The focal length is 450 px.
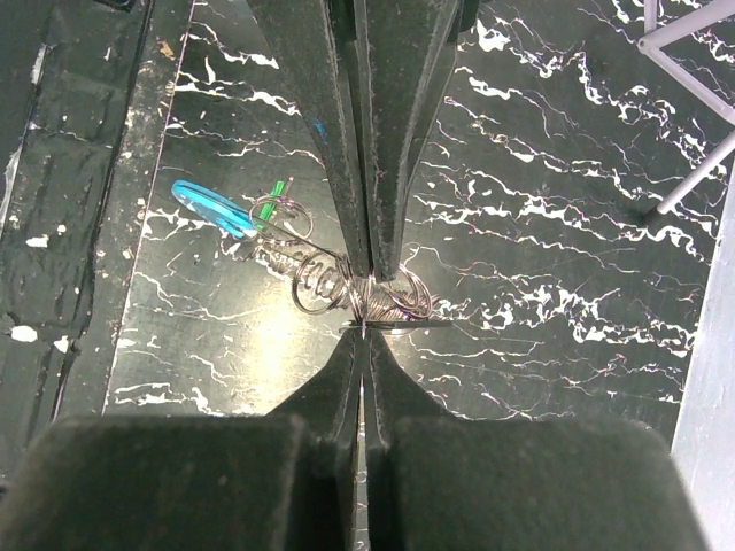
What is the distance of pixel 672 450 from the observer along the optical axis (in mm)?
622

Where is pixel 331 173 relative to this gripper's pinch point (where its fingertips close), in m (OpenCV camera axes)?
(-0.008, -0.046, -0.036)

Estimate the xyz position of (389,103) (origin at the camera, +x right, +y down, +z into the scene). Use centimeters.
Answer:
(0.5, -3.9, 9.9)

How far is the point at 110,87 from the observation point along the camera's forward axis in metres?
0.377

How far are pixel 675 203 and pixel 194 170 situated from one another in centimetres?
53.9

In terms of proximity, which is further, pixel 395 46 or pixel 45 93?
pixel 45 93

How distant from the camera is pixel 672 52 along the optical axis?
22.43 inches

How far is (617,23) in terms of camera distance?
538 mm

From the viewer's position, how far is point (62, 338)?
37.7cm

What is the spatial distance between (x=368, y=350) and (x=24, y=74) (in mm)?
399

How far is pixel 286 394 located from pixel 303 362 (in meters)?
0.035

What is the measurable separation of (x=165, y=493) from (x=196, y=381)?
414 mm

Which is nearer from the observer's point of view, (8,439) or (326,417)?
(326,417)

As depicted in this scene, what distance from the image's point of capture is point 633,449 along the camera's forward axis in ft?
0.104

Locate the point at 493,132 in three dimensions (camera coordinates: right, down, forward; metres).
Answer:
(0.137, -0.162, 0.493)

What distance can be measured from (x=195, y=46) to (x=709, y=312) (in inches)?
27.90

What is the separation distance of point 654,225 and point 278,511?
672mm

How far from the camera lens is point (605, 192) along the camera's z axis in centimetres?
55.0

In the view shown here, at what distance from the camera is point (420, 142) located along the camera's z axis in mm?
136

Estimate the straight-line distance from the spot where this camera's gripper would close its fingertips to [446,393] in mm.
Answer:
372

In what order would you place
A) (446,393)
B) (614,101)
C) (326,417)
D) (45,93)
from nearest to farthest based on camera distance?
(326,417), (45,93), (446,393), (614,101)

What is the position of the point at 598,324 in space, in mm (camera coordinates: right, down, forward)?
(289, 55, 560)

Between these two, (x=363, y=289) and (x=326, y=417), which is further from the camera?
(x=363, y=289)

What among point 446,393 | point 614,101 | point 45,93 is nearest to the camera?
point 45,93

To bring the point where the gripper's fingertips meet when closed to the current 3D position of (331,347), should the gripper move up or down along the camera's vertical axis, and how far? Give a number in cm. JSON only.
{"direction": "down", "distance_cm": 4.7}

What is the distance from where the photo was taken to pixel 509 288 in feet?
1.684

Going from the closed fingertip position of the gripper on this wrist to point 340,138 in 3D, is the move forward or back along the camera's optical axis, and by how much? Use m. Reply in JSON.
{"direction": "back", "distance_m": 0.044}
